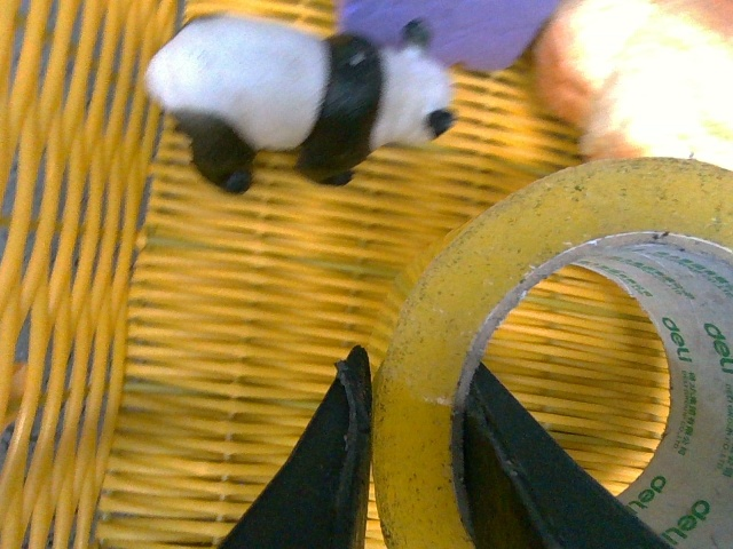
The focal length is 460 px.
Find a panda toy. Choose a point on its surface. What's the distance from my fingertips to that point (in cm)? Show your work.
Where the fingertips would meet: pixel (412, 364), depth ~ 10.2 cm
Panda toy: pixel (299, 96), depth ~ 10.8 cm
Ahead = object depth - fingertip depth = 10.8 - 10.2 = 0.6 cm
Right of the fingertips ~ -2.6 cm
Down from the fingertips ~ -6.2 cm
Straight-line distance = sqrt(ahead**2 + right**2 + down**2) = sqrt(0.6**2 + (-2.6)**2 + (-6.2)**2) = 6.7 cm
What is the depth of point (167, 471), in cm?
13.4
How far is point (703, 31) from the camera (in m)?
0.12
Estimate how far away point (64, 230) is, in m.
0.11
